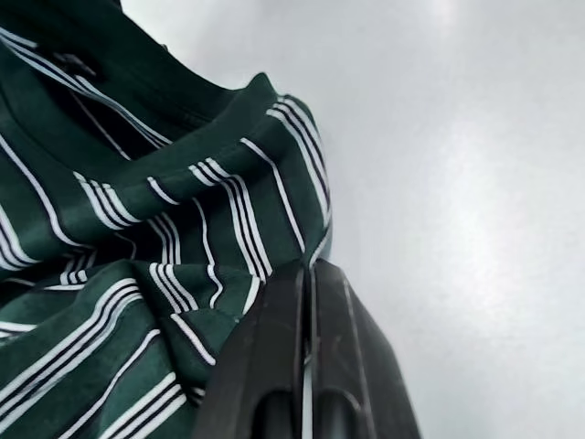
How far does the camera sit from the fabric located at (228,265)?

It's 10.4 centimetres away.

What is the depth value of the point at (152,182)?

The camera is 9.6 centimetres from the point at (152,182).

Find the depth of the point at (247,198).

Approximately 10.3 centimetres.

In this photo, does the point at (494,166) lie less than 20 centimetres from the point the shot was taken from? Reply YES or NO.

YES.

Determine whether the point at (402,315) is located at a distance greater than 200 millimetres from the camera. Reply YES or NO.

NO.

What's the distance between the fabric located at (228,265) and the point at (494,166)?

That's roughly 10.2 centimetres.

